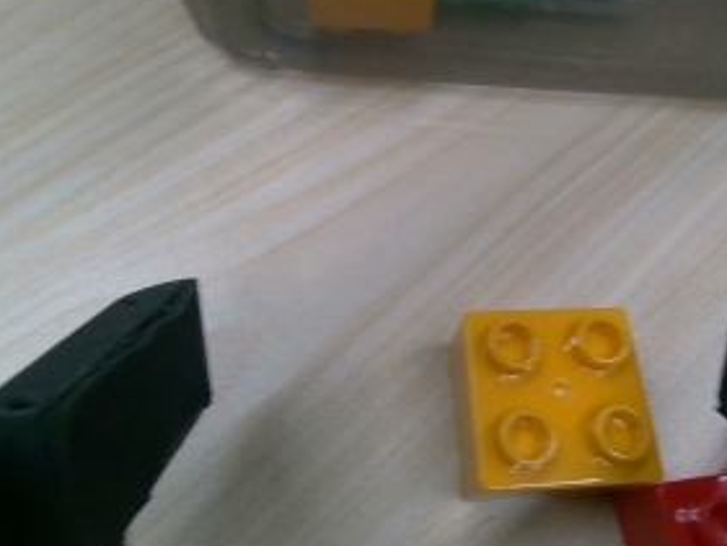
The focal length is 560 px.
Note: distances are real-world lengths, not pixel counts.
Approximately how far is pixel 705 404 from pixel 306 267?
9.2 centimetres

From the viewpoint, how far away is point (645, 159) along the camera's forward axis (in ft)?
0.47

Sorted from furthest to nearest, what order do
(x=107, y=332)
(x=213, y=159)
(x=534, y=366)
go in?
(x=213, y=159), (x=534, y=366), (x=107, y=332)

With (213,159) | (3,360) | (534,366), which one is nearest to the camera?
(534,366)

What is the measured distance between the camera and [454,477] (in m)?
0.11

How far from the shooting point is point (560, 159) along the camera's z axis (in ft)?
0.47

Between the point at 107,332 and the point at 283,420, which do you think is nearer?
the point at 107,332

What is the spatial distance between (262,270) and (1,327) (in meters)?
0.05

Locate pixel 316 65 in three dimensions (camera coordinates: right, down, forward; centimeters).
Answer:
(-1.2, -5.3, 14.6)

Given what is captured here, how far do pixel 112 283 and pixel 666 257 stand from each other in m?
0.13

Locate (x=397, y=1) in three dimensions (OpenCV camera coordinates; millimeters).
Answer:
(8, -63, 130)

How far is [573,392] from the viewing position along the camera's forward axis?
0.10 m

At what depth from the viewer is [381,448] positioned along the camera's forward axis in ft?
0.36

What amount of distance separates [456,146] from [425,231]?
27mm

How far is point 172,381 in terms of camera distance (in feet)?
0.27

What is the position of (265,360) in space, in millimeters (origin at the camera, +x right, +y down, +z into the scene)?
(-20, 18, 119)

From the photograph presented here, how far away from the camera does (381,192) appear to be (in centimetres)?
13.7

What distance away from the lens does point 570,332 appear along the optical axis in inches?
3.98

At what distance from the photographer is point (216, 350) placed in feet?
0.39

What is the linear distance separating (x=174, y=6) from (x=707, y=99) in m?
0.15

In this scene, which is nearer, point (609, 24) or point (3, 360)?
point (3, 360)

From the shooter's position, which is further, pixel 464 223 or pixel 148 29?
pixel 148 29
